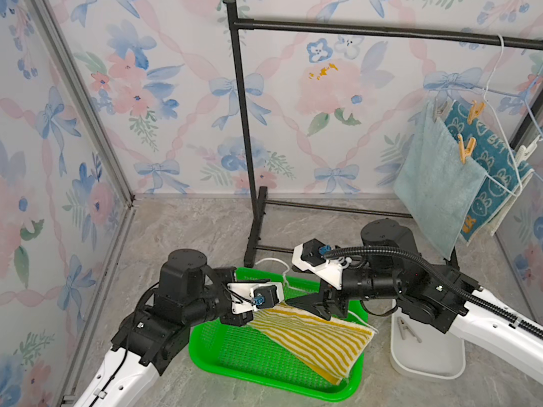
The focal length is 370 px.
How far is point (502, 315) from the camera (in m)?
0.476
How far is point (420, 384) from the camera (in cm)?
85.7
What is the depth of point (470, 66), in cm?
94.4
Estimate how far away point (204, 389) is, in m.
0.853
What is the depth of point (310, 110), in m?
1.042
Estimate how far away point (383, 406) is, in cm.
83.0
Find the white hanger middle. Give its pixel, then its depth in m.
(505, 133), 0.702 m
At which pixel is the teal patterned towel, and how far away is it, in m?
(476, 134), 0.853 m
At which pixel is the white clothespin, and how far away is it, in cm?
(524, 151), 74.9 cm
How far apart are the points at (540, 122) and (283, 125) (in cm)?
69.6
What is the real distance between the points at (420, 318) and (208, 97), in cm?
79.0
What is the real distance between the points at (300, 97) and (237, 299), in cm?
62.4
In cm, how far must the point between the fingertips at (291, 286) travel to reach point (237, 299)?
10.0
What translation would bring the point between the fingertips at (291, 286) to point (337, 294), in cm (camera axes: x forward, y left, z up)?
-7.7, -7.2, -0.2
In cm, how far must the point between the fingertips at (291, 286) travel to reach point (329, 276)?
11.2
